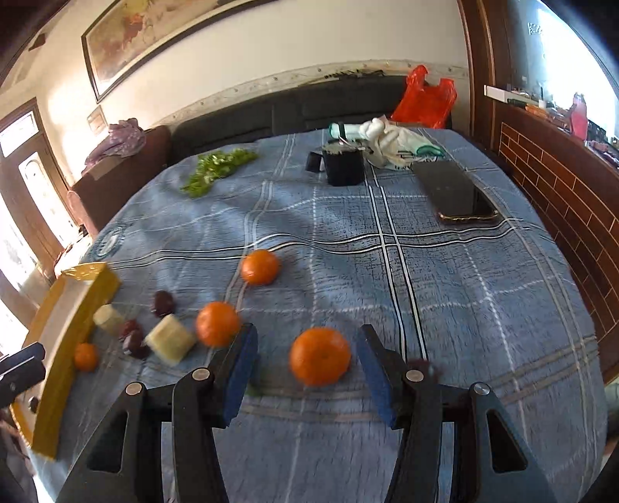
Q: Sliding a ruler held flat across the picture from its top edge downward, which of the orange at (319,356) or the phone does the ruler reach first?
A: the phone
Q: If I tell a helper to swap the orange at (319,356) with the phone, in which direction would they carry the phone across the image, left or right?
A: left
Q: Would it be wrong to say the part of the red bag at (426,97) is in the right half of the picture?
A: no
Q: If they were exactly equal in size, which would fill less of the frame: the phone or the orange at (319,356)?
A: the phone
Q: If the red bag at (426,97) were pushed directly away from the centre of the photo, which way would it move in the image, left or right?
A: right
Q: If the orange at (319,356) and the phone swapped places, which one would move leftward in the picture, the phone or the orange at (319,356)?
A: the phone
